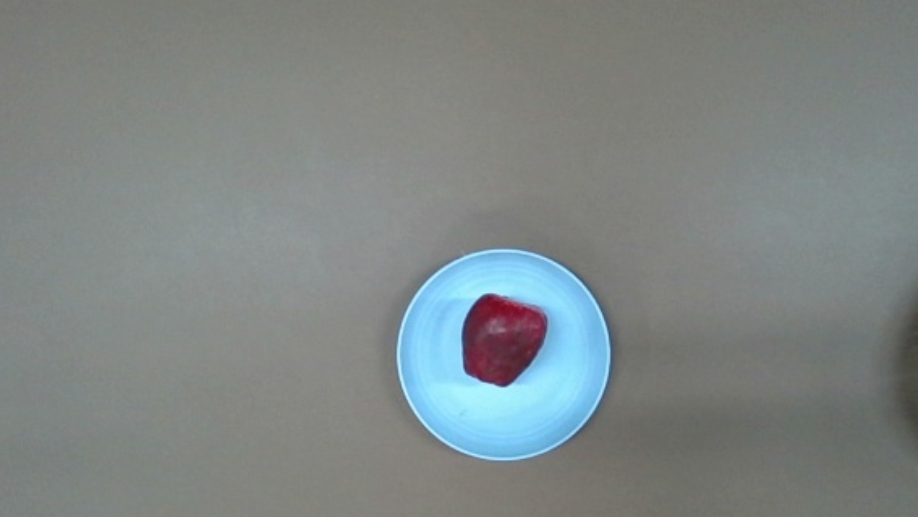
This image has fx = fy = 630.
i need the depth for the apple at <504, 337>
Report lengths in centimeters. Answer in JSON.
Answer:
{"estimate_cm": 54.0}
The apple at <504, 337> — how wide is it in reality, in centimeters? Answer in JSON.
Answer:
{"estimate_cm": 6.8}
